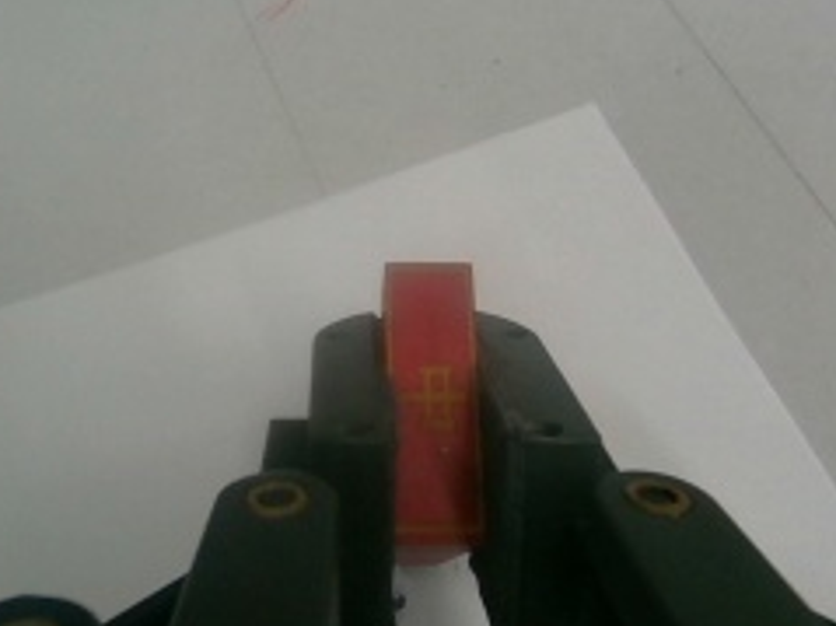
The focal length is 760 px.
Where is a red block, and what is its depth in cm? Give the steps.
Position in the image: (428, 288)
Endpoints: (427, 262), (438, 559)
Apparent size = √((438 - 427)² + (559 - 262)²) = 297 px
Actual size ≈ 3.6 cm
Distance = focal length × actual size / apparent size = 760 × 3.6 / 297 = 9.2 cm
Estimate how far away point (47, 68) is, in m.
0.17
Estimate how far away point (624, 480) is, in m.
0.07
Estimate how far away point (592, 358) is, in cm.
13.7
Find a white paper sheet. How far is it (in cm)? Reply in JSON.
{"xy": [82, 403], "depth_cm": 13.8}
